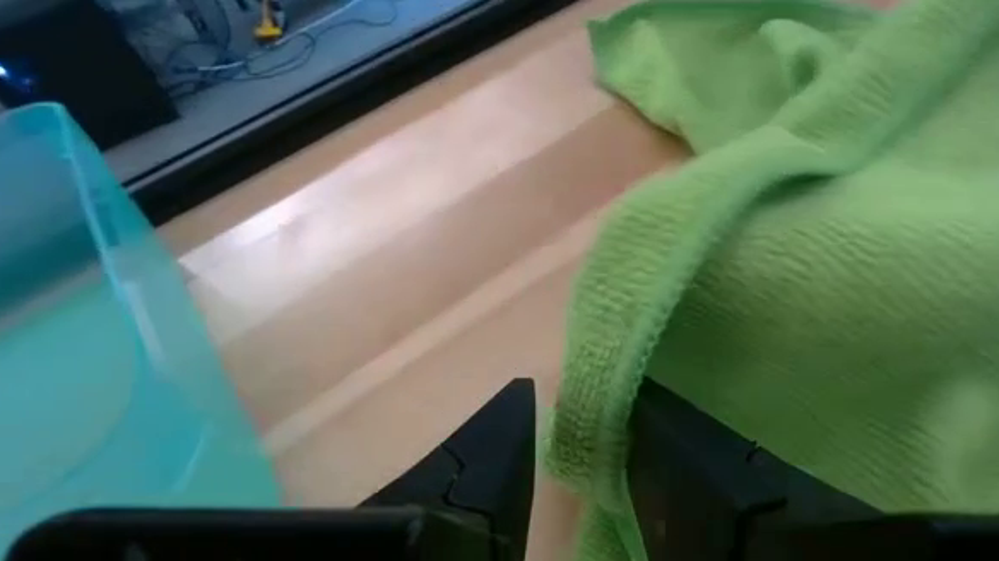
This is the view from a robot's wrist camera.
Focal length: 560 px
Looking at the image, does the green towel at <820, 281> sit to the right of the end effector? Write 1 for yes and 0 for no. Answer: 1
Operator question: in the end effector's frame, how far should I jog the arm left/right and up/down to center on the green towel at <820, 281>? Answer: It's 49 mm right and 24 mm up in the gripper's frame.
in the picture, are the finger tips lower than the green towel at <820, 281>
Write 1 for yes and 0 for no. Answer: 1.
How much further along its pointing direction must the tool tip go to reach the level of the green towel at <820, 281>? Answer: 9 mm ahead.
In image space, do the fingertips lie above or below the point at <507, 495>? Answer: The fingertips appear above the point at <507, 495> in the picture.
